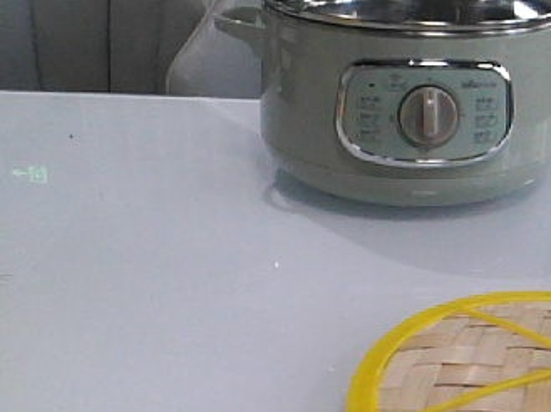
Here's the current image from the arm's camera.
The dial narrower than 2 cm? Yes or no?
No

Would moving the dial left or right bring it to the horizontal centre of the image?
Left

